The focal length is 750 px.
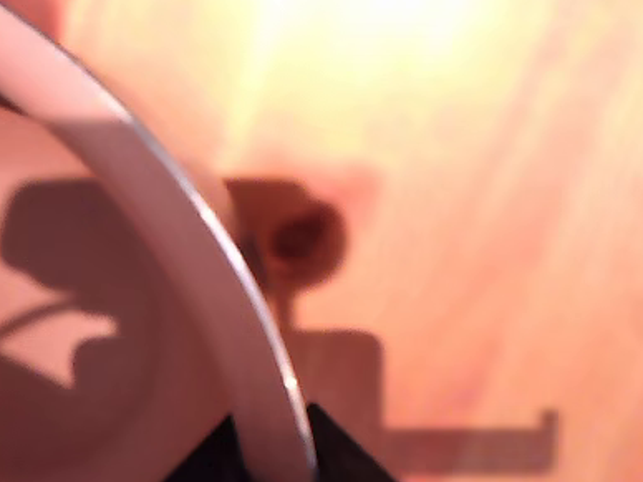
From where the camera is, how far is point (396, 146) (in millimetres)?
187

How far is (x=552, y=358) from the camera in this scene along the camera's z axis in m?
0.202

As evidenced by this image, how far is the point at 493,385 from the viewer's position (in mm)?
202

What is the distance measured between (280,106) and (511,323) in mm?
81

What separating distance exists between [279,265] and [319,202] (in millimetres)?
19

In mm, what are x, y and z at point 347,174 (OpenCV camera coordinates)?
(6, -17, 189)

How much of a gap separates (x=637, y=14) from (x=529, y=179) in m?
0.044

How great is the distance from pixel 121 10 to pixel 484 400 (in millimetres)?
135

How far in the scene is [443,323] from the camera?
198 millimetres

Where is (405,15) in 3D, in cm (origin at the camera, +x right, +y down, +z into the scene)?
(1.9, -5.3, 18.1)

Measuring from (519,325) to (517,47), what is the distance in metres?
0.069

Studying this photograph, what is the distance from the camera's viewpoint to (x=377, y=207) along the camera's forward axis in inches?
7.50

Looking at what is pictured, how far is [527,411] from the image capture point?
0.672 ft

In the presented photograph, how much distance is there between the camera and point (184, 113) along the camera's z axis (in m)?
0.183

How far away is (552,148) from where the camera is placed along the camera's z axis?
7.46 inches

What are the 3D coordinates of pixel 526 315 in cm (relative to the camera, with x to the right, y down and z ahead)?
(5.2, 1.9, 19.8)

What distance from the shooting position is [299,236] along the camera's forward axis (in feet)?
0.630

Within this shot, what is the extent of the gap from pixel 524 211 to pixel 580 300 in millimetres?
28
